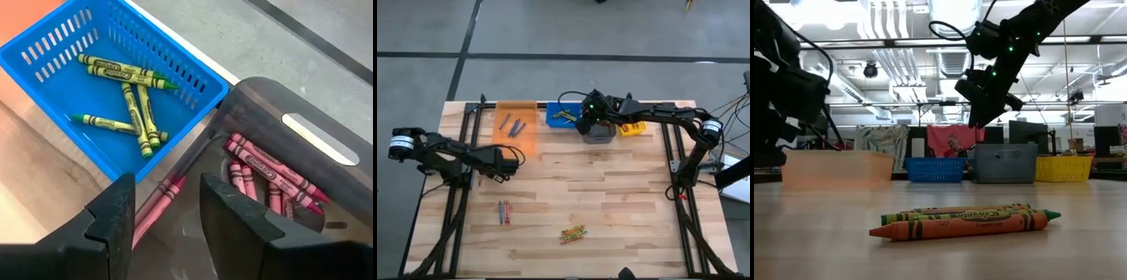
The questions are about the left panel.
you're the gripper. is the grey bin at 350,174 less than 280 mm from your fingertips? Yes.
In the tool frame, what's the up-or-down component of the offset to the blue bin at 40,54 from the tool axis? 43 mm up.
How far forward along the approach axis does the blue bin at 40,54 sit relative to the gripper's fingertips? 155 mm.
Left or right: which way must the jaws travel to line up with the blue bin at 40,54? Left.
